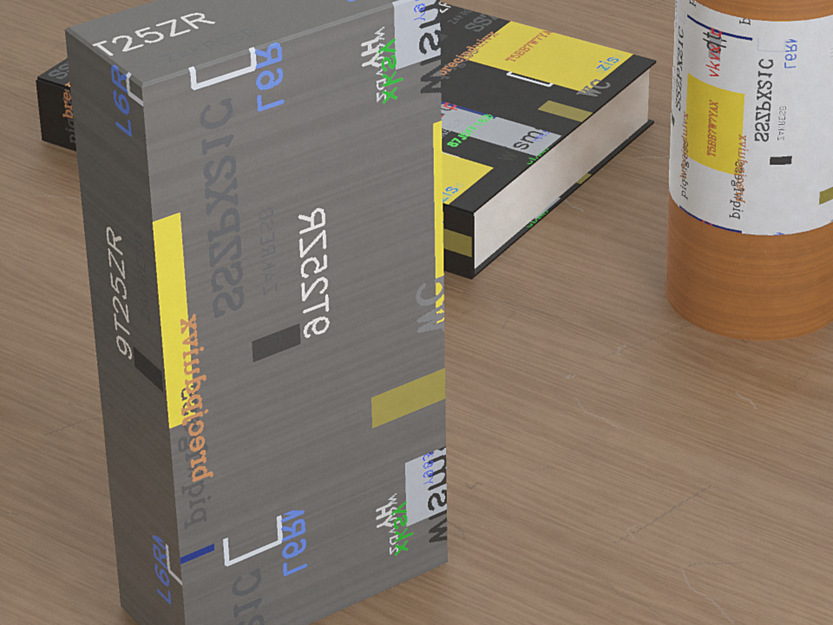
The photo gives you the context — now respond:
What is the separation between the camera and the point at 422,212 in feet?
2.349

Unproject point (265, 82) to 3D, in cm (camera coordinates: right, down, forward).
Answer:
(-3.7, -5.6, 66.6)

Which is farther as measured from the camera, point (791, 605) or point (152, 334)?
point (791, 605)

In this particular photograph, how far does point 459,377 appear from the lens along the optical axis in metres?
0.866

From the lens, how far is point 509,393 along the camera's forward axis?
85.7 centimetres

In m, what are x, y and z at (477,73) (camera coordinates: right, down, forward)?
(0.022, -0.087, 0.984)

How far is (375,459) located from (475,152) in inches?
8.39

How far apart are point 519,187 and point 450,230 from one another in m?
0.035

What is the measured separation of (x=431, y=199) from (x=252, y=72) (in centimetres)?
7.5

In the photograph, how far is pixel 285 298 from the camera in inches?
27.61

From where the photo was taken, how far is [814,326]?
88.3 cm

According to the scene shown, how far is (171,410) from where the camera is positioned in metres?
0.696

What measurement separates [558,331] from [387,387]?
160 millimetres

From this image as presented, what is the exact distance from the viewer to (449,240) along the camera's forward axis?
2.992 ft

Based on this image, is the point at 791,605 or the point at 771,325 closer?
the point at 791,605

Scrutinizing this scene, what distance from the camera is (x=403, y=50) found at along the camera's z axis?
0.687m

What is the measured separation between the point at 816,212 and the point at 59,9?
36.9 centimetres

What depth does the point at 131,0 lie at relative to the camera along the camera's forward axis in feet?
3.604

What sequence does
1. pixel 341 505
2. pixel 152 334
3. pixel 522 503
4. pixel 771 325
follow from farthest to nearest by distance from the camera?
pixel 771 325 > pixel 522 503 > pixel 341 505 > pixel 152 334

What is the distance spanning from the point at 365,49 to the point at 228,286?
0.228 ft

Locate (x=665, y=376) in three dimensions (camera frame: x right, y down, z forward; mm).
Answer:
(79, 20, 864)

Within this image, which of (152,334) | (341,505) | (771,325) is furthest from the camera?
(771,325)

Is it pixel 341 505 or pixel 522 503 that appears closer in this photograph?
pixel 341 505
